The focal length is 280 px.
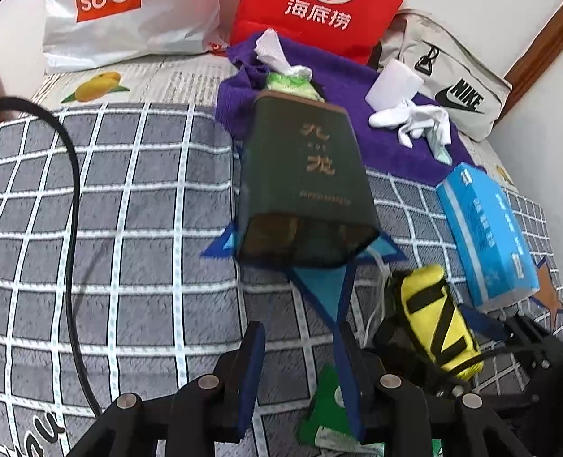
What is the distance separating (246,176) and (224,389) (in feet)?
0.40

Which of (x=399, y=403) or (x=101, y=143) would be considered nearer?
(x=399, y=403)

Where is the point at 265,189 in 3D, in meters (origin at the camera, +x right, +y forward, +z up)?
(-0.009, 0.143, 0.021)

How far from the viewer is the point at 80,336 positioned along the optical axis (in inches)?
4.87

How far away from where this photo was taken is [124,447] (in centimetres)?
4.4

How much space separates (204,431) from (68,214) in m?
0.19

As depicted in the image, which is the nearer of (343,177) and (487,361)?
(343,177)

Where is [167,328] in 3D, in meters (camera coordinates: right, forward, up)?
(-0.068, 0.145, -0.057)

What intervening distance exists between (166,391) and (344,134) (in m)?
0.20

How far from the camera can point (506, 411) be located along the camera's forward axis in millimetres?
50

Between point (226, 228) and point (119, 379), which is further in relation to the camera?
point (226, 228)

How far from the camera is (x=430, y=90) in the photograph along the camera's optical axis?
39.5 cm

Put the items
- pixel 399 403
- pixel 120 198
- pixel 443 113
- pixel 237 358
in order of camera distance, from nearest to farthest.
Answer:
pixel 399 403, pixel 237 358, pixel 120 198, pixel 443 113

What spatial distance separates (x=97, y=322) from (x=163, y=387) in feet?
0.19

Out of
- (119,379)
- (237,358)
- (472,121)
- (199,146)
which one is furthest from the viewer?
(472,121)

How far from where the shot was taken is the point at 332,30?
1.102 ft

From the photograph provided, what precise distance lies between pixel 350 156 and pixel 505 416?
169mm

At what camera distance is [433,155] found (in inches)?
13.21

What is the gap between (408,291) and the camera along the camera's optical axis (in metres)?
0.18

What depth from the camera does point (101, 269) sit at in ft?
0.49

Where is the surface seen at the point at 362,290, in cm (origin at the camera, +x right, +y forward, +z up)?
(6.0, 19.5, -4.6)

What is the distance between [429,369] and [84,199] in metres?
0.27

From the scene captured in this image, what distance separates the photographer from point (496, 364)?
196 mm
